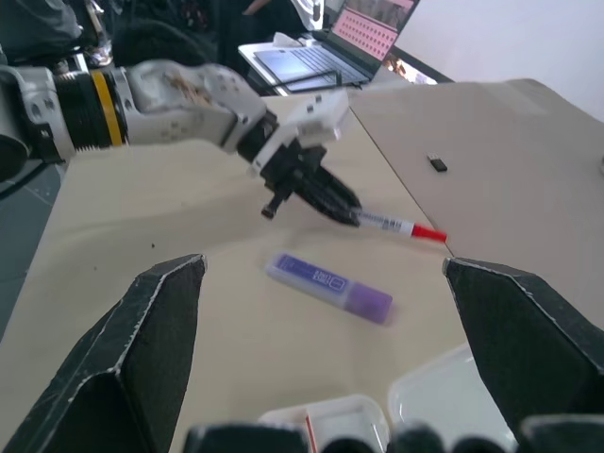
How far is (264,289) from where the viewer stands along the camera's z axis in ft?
1.062

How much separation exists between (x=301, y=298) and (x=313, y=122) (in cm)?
15.0

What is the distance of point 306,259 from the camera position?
350 mm

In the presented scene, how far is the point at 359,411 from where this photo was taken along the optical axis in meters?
0.250

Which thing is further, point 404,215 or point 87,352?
point 404,215

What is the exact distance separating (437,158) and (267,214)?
269 mm

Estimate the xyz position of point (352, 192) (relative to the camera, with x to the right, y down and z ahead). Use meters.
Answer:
(0.054, -0.037, 0.383)

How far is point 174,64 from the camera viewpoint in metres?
0.306

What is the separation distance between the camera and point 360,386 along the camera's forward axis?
264mm

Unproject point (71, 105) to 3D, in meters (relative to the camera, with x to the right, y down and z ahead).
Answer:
(-0.165, -0.089, 0.265)

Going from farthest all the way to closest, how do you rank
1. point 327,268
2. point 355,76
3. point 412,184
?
1. point 355,76
2. point 412,184
3. point 327,268

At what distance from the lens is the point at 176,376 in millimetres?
79

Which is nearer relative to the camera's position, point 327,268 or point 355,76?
point 327,268

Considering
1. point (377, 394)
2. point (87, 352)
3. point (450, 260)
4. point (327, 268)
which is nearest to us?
point (87, 352)

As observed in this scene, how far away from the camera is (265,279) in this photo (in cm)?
33.0

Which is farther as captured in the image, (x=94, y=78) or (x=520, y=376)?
(x=94, y=78)

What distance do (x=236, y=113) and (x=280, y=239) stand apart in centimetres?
12.4

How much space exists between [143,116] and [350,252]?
0.215 meters

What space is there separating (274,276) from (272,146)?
11.6 centimetres

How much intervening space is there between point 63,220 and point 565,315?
41.4 cm

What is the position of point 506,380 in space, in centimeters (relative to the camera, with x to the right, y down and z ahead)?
(4.3, 3.1, 7.7)

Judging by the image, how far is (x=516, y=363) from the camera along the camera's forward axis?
7.4cm

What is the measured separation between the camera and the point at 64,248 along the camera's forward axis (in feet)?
1.119
